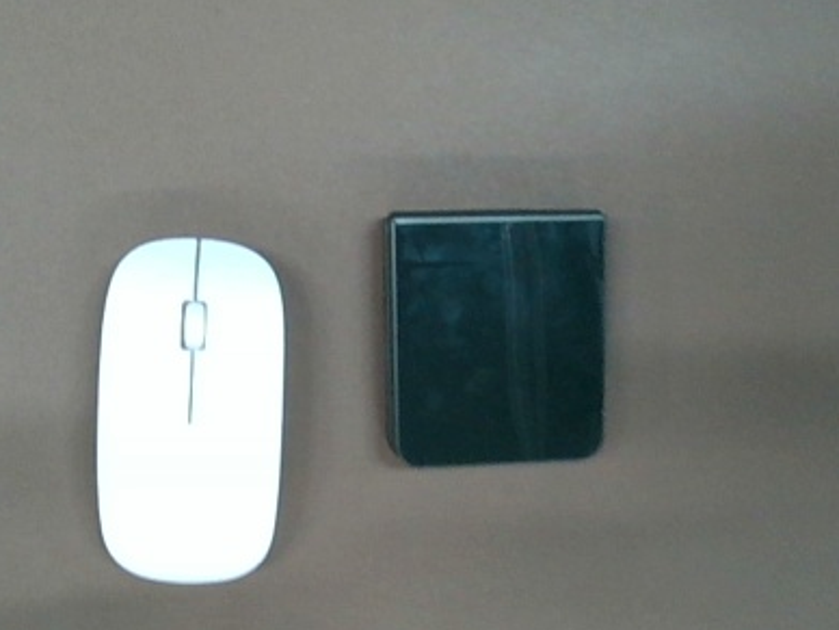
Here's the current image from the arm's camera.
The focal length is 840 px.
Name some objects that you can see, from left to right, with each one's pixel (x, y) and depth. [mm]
white computer mouse: [191, 388], 257 mm
black square box: [496, 319], 274 mm

